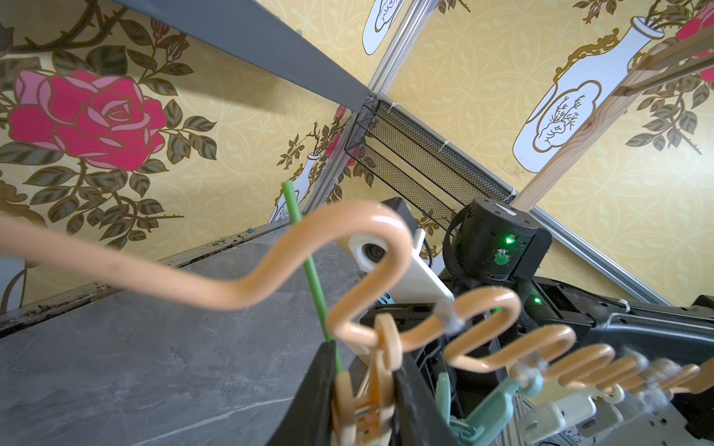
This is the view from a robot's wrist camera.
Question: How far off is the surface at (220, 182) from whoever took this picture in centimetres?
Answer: 45.8

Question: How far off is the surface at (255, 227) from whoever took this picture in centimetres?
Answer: 64.6

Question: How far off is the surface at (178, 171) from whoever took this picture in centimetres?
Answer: 37.4

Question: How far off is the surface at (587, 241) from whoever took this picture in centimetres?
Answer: 59.9

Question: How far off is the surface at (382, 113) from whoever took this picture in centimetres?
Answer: 68.9

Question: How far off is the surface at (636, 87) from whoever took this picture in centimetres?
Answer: 27.4

